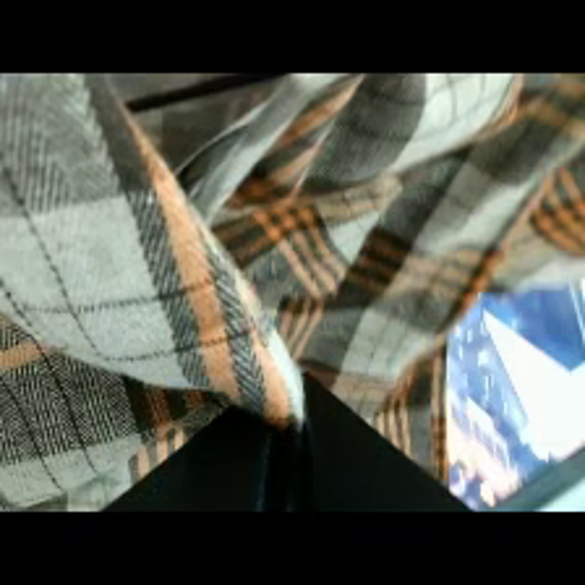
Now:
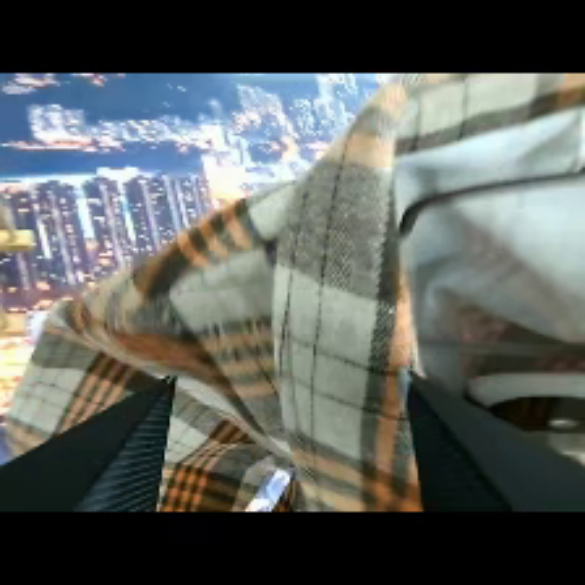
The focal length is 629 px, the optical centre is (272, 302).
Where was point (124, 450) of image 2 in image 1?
on the gripper
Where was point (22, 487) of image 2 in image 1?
on the gripper
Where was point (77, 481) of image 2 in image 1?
on the gripper
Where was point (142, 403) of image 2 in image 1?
on the gripper
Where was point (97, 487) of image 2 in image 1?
on the gripper
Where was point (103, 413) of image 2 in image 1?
on the gripper
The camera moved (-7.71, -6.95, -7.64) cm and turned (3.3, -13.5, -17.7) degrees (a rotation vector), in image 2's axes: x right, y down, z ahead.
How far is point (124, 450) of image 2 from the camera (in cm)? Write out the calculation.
Match in image 1: it moves with the camera, so can't triangulate
Estimated depth ~ 11.2 cm
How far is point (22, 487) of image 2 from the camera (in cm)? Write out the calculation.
Match in image 1: it moves with the camera, so can't triangulate
Estimated depth ~ 9.3 cm
